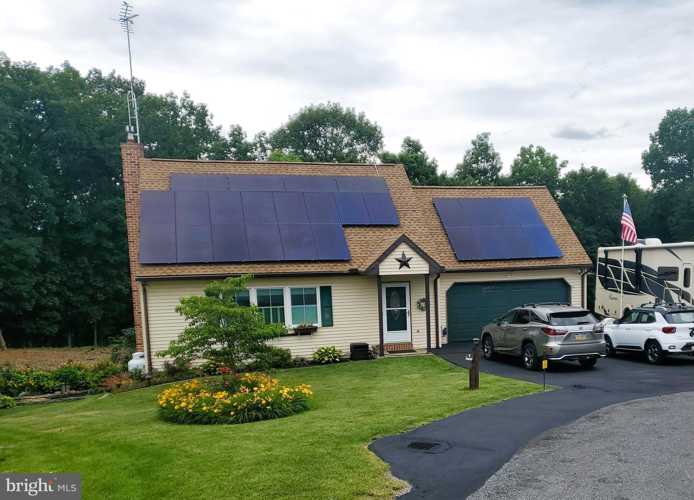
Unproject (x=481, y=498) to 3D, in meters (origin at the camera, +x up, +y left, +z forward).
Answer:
(-2.74, -1.48, 5.79)

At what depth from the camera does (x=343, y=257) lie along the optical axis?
56.8ft

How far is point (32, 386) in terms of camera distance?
15.8 m

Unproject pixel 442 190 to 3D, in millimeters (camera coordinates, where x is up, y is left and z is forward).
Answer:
(2487, -3981, 21969)

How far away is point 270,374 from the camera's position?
44.3 feet

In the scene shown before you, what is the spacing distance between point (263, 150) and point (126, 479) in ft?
147

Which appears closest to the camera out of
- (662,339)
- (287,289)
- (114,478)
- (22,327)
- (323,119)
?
(114,478)

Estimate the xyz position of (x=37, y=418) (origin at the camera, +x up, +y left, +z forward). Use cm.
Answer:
(-376, 690, 1170)

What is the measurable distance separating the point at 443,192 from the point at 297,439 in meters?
15.6

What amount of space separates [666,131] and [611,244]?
12.2m

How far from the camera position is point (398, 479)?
253 inches

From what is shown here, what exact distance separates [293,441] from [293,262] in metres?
9.48

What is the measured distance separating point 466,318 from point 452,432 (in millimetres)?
11025

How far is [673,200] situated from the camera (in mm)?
39844

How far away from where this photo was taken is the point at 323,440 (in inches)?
309

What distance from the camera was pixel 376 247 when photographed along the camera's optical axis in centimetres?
1783

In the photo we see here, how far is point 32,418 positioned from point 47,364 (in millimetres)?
11728

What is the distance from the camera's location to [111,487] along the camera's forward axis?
20.6 feet

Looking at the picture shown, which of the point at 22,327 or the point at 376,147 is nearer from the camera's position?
the point at 22,327

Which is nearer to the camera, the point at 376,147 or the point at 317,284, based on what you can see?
the point at 317,284

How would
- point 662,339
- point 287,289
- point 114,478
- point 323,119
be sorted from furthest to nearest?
point 323,119 > point 287,289 > point 662,339 > point 114,478

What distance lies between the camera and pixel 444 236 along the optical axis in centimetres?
1983

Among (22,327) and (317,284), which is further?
(22,327)
